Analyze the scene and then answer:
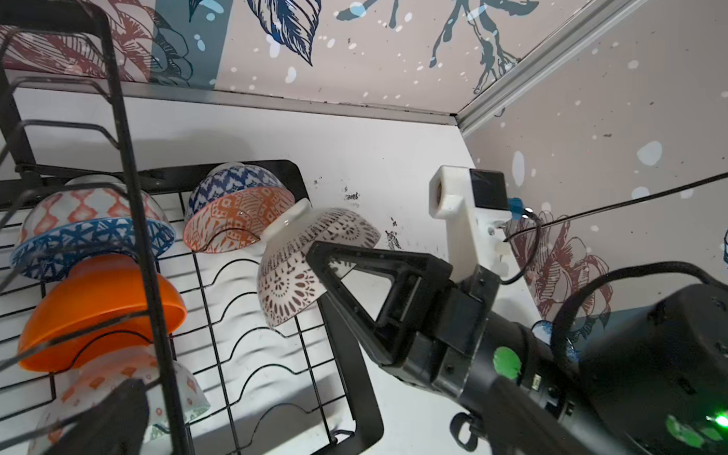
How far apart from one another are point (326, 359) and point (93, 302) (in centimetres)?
26.5

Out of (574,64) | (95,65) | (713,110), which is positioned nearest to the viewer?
(95,65)

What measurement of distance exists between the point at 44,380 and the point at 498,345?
345 mm

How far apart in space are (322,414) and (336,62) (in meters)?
0.46

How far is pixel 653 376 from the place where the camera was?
17.5cm

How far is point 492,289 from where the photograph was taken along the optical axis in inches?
7.90

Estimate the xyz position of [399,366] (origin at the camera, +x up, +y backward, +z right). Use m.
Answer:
(-0.066, -0.194, 0.016)

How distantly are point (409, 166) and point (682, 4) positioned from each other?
0.43 metres

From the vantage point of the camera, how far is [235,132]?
45.3 cm

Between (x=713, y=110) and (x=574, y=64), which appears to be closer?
(x=713, y=110)

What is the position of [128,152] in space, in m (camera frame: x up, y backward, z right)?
(0.029, -0.131, -0.099)

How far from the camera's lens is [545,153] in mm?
718

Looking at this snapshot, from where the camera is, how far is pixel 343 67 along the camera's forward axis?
0.55 meters

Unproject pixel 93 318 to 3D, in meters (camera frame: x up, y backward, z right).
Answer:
(-0.056, -0.211, -0.177)

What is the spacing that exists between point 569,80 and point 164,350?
0.76m

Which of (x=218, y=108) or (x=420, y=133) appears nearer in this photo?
(x=218, y=108)

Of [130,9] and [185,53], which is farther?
[185,53]

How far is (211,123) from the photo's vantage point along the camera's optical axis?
436mm

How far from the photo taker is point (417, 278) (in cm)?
22.5

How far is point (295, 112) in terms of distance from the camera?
52.9cm

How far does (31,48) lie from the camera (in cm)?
32.6

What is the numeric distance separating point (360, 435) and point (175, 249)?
26.2 cm

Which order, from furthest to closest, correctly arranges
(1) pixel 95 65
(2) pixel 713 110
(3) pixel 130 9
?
(2) pixel 713 110 > (1) pixel 95 65 > (3) pixel 130 9
